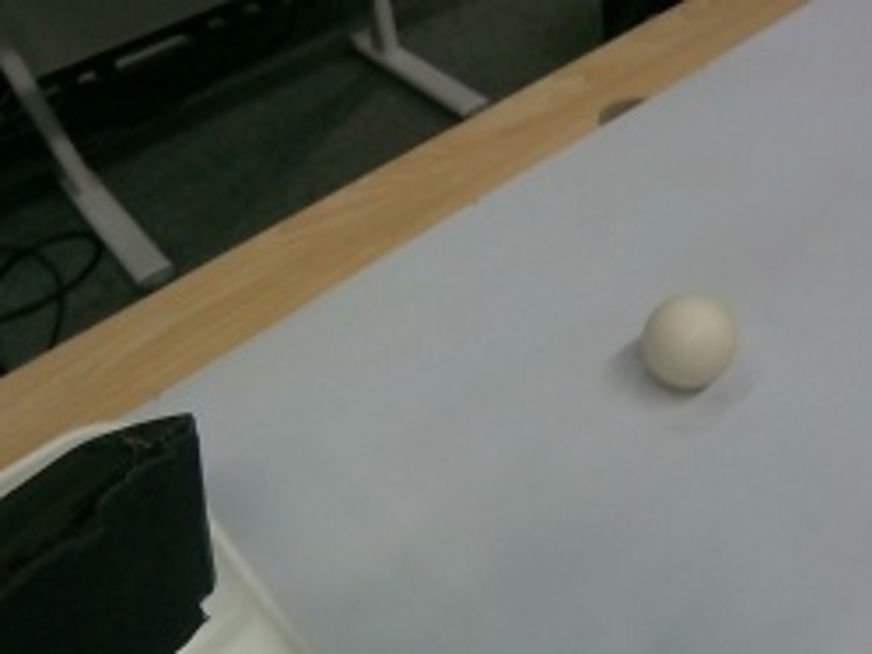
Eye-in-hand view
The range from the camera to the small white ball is 314 millimetres.
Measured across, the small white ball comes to 38 millimetres.
